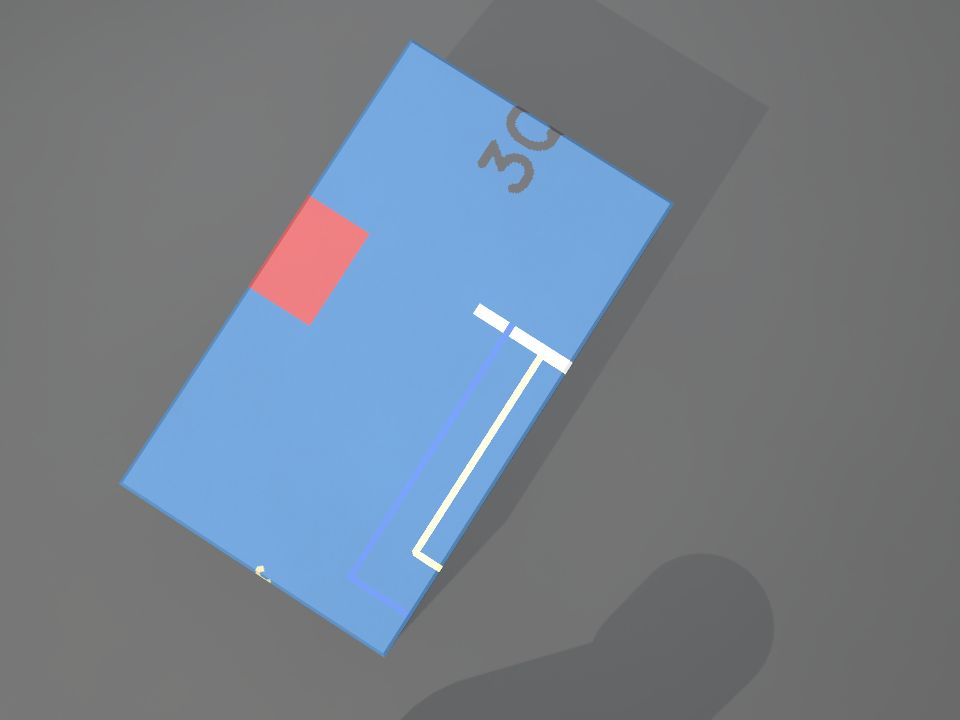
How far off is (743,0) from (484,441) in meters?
0.140

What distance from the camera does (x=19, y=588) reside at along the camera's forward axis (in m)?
0.365

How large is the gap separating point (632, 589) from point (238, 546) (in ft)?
0.333

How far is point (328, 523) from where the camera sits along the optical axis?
323 millimetres

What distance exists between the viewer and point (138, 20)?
1.238 ft

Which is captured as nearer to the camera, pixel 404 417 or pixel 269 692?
pixel 404 417

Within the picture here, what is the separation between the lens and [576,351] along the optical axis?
32.6 cm

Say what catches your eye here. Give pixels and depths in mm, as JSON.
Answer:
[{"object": "box", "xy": [397, 347], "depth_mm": 326}]

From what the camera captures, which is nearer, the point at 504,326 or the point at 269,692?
the point at 504,326

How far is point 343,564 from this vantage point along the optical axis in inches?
12.69

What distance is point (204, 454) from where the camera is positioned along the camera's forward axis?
325 mm

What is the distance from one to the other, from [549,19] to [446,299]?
9.3 cm

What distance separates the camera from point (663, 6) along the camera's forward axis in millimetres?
376

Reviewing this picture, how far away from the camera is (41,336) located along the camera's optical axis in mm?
371

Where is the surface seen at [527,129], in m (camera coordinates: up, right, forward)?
(0.052, 0.011, 0.330)

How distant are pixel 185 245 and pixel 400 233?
0.072m

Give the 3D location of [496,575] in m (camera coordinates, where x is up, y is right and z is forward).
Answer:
(-0.054, 0.004, 0.364)
